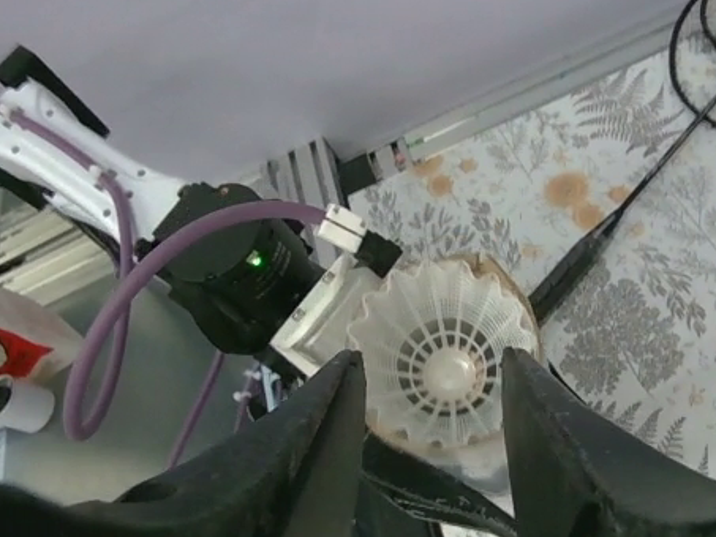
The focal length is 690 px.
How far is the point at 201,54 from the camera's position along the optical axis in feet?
2.436

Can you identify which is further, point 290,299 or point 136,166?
point 136,166

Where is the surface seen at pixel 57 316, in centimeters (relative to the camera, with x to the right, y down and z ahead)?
(-34.6, 5.7, 83.8)

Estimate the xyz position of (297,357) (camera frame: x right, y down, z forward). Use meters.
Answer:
(-0.024, 0.036, 0.282)

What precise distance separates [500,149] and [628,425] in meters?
0.338

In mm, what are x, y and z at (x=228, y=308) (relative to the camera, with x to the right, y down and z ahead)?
(-65, 21, 361)

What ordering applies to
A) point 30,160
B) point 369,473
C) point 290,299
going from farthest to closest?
point 30,160, point 290,299, point 369,473

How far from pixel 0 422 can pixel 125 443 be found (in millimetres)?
153

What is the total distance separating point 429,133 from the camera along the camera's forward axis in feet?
2.702

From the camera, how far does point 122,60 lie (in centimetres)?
73.1

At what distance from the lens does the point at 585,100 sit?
734 millimetres

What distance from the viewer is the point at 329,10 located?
2.382 feet

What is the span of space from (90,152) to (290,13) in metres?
0.333

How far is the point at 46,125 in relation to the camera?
0.466 meters

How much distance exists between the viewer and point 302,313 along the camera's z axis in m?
0.286

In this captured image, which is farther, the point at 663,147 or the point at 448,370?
the point at 663,147

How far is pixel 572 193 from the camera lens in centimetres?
68.5

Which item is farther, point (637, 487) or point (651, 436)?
point (651, 436)

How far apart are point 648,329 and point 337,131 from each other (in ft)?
1.497

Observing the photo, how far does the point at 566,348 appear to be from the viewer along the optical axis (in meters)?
0.609

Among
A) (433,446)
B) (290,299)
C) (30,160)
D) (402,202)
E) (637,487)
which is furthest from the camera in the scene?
(402,202)

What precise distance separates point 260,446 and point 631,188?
644 mm

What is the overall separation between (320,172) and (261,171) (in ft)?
0.286
